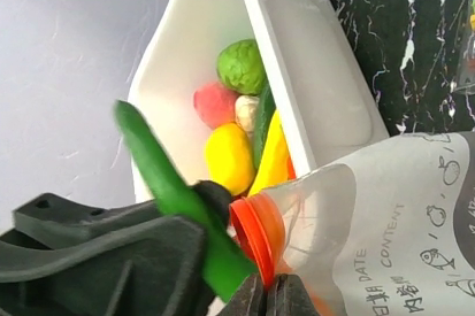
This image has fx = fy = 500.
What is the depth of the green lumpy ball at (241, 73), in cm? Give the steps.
Actual span ≈ 6.3 cm
Edges: (233, 44), (248, 95)
Apparent span = √((248 - 233)² + (95 - 44)²) = 53 px
Distance = focal length × actual span / apparent span = 500 × 6.3 / 53 = 59.4 cm
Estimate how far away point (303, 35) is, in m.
0.45
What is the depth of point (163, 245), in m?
0.17
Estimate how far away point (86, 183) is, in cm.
71.4
